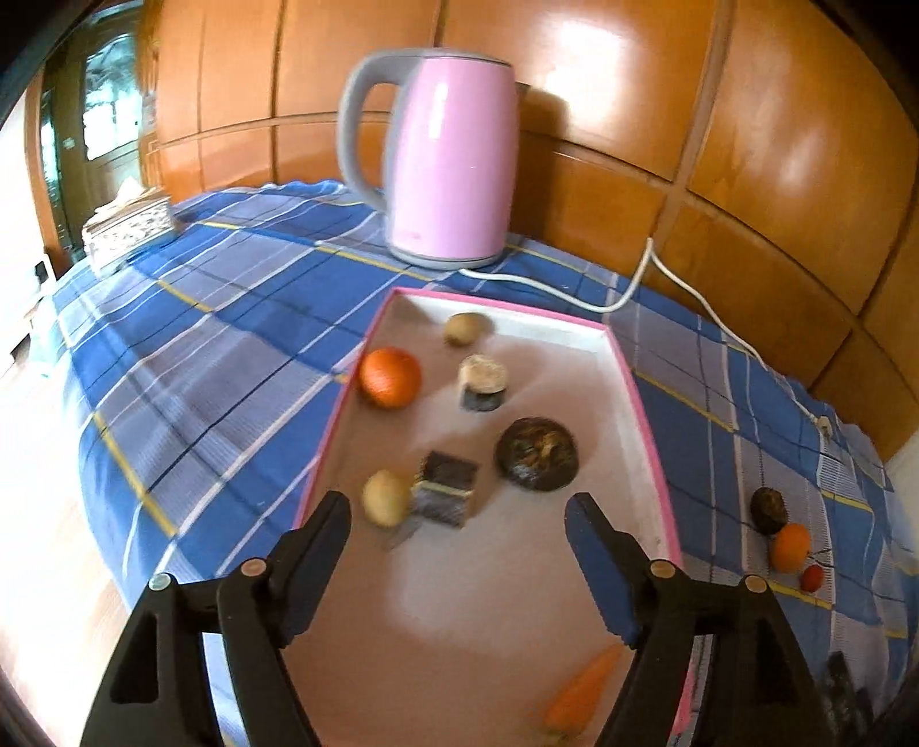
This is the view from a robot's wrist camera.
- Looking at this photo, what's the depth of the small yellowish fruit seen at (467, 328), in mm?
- 266 millimetres.
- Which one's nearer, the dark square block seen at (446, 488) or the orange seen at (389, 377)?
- The dark square block.
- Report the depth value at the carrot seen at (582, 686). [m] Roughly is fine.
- 0.11 metres.
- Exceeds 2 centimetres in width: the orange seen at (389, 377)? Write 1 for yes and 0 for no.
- 1
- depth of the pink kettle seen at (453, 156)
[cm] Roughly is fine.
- 28 centimetres.
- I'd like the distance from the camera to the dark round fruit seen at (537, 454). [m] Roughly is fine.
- 0.19 metres.
